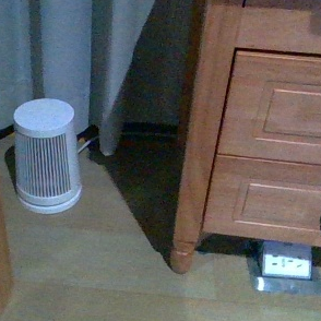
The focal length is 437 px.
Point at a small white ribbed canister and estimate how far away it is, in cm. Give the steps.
Pixel: (47, 152)
Edge pixels: (15, 157), (78, 155)
Size in the image = √((78 − 15)² + (157 − 155)²) = 63 px
Real size ≈ 11.9 cm
Distance from the camera = focal length × real size / size in the image = 437 × 11.9 / 63 = 82.5 cm
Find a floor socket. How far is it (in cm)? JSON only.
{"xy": [283, 264], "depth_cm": 67.9}
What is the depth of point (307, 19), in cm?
45.2
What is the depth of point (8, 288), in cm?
64.7
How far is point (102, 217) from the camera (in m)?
0.828
